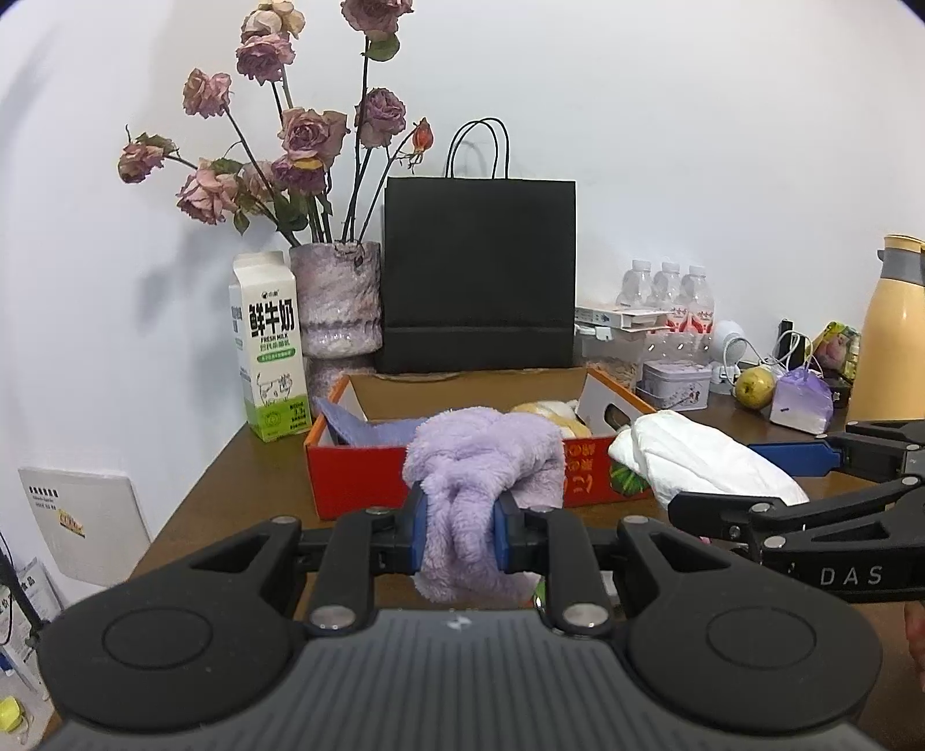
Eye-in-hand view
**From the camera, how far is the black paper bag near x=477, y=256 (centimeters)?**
Roughly 53.5 cm

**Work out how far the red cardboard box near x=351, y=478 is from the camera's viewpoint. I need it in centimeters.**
Roughly 33.3 cm

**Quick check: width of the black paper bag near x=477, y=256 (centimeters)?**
Roughly 24.9 cm

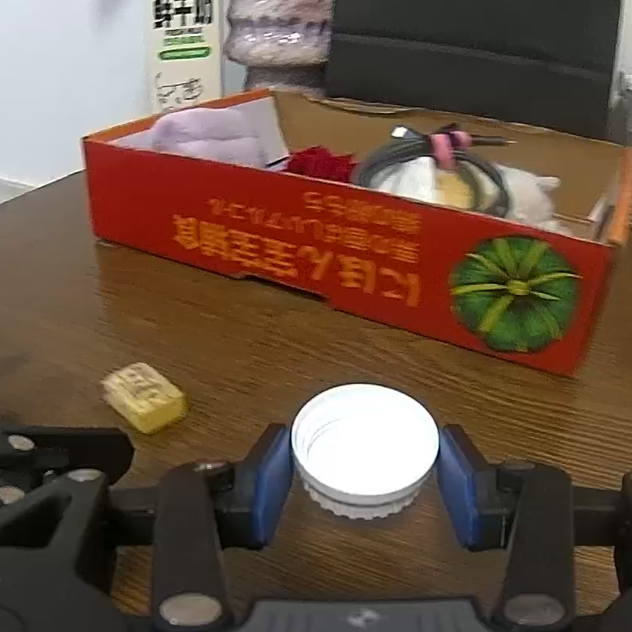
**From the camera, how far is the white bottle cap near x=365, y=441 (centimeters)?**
Roughly 14.2 cm

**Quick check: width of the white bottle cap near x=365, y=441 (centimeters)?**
Roughly 3.6 cm

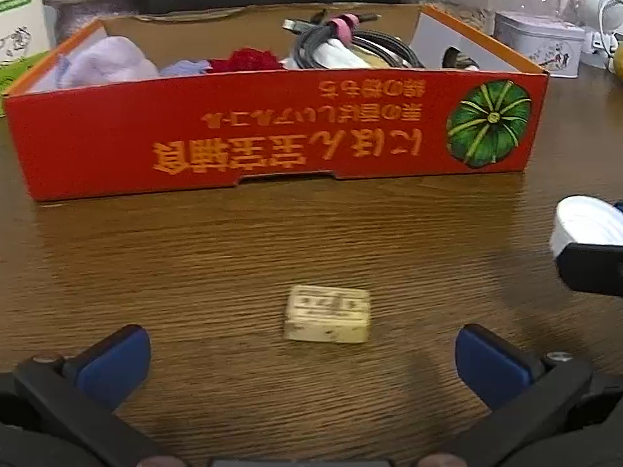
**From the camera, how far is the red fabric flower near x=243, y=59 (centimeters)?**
Roughly 29.6 cm

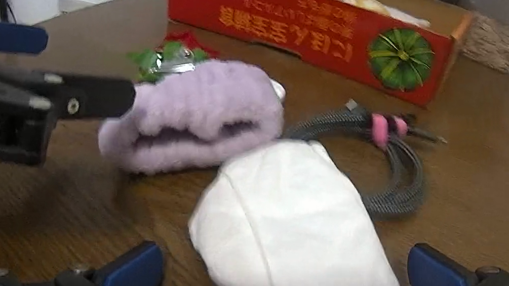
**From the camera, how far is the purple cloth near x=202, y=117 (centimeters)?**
Roughly 18.4 cm

